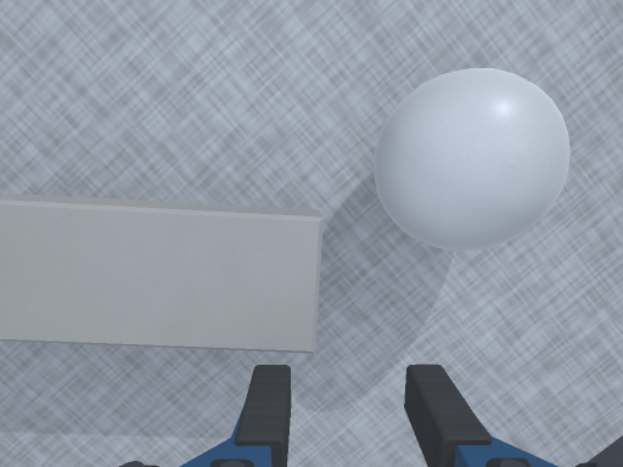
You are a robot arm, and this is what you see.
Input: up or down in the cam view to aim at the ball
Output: up
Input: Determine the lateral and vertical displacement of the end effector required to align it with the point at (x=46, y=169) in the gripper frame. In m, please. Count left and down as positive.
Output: [0.091, -0.052]
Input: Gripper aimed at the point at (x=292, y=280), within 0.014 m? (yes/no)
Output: no
